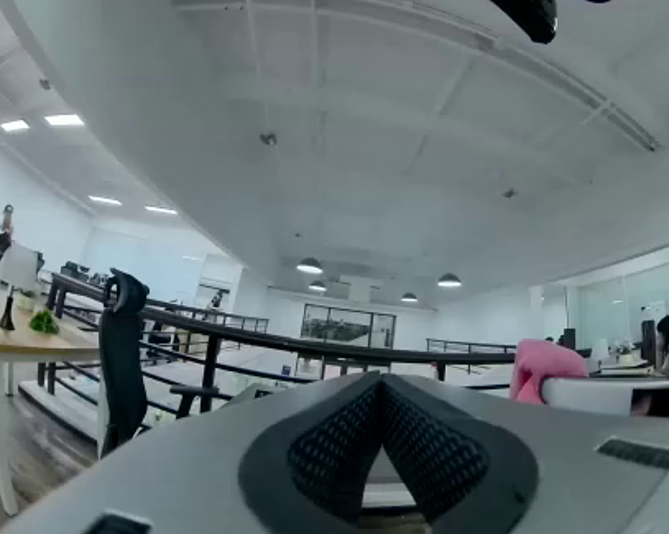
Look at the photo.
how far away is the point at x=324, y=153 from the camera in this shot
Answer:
143 inches
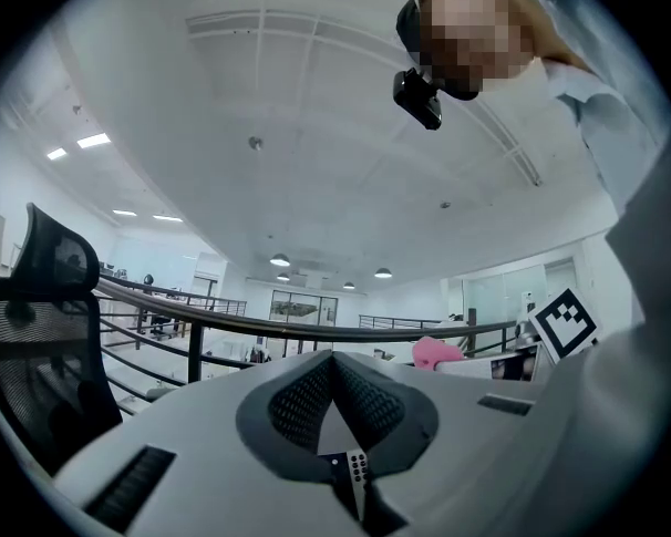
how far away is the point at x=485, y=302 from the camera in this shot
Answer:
171 inches
